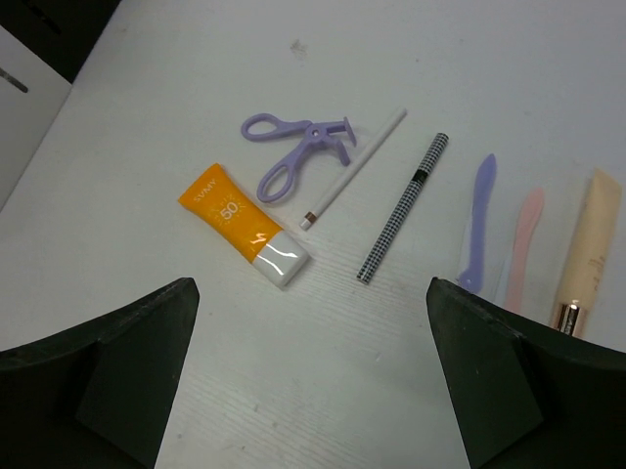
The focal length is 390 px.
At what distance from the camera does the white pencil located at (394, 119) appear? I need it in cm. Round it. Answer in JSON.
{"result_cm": 31}
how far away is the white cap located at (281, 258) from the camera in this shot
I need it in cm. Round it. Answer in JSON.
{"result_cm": 28}
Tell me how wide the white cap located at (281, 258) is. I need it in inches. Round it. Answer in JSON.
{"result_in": 1}
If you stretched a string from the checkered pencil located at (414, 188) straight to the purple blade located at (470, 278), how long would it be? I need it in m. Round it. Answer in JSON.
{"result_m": 0.08}
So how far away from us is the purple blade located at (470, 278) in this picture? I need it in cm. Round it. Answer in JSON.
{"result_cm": 26}
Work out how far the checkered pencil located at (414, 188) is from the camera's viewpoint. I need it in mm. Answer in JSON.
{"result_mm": 285}
